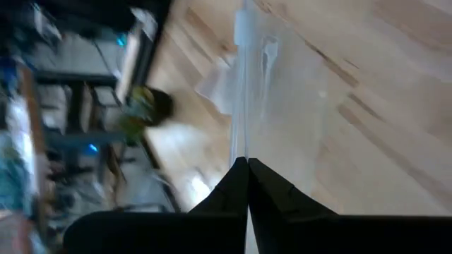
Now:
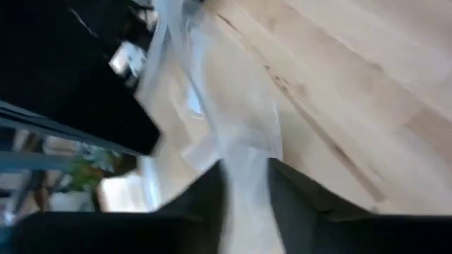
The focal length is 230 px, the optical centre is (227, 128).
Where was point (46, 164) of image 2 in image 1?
[109, 137]
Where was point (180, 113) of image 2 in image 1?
[192, 60]
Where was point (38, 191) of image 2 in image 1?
[110, 164]
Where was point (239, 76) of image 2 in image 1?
[231, 12]
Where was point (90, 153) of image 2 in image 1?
[131, 106]
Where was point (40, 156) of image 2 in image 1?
[103, 134]
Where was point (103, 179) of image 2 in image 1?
[146, 128]
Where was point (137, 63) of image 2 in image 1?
[149, 27]
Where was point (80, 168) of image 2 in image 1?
[127, 120]
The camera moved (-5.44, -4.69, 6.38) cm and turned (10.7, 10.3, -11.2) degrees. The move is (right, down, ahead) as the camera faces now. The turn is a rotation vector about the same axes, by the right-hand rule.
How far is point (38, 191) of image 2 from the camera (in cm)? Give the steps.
Match in image 1: (110, 164)
Lens distortion: small
Corrected for the turn = (110, 164) rotated by (-10.7, -10.3, 11.2) degrees = (35, 185)
Shift in y = 185 − 191 = -6 px, too small to triangulate
Depth by eye ≈ 156.4 cm
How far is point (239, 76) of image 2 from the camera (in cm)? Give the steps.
Match in image 1: (231, 12)
Lens distortion: small
Corrected for the turn = (231, 12) rotated by (-10.7, -10.3, 11.2) degrees = (208, 60)
Shift in x = 208 − 239 = -31 px
Pixels from centre = 208 − 227 = -19 px
Depth = (focal length × move right − pixels from centre × move ahead) / shift = (230 × (-5.44) − (-19) × 6.38) / (-31) = (-1251.2 − (-121.22)) / (-31) = -1129.98 / (-31) = 36.5 cm
